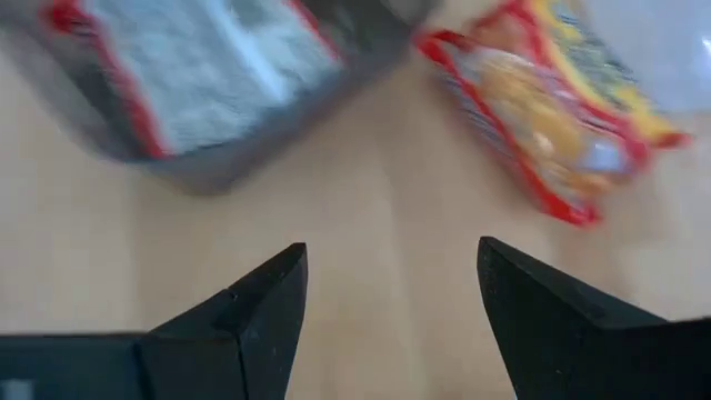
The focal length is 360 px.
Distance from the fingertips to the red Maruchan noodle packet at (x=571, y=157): 144 mm.
